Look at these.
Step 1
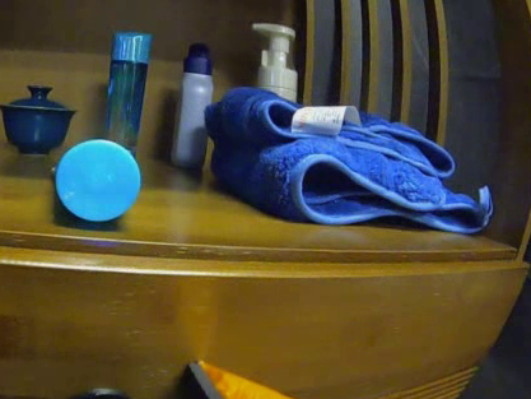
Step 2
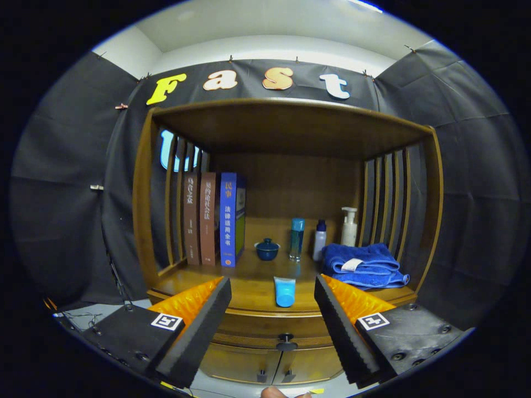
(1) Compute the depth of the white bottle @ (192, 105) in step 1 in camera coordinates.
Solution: The camera sees the white bottle @ (192, 105) in step 1 at a depth of 0.376 metres.
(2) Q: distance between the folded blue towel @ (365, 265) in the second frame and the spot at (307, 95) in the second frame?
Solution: A string stretched from the folded blue towel @ (365, 265) in the second frame to the spot at (307, 95) in the second frame would measure 1.149 metres.
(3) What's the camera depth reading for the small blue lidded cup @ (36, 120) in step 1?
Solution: The small blue lidded cup @ (36, 120) in step 1 sits 0.317 metres from the camera.
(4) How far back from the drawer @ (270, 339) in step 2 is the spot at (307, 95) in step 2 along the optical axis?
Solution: The difference in camera distance, the spot at (307, 95) in step 2 minus the drawer @ (270, 339) in step 2, is 0.750 metres.
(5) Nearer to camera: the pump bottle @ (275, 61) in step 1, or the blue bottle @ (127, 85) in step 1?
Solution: In the depth comparison of the pump bottle @ (275, 61) in step 1 and the blue bottle @ (127, 85) in step 1, the closer one is the blue bottle.
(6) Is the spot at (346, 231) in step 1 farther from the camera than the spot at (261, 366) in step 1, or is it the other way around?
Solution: In terms of distance to the camera, between the spot at (346, 231) in step 1 and the spot at (261, 366) in step 1 the larger belongs to the spot at (346, 231) in step 1.
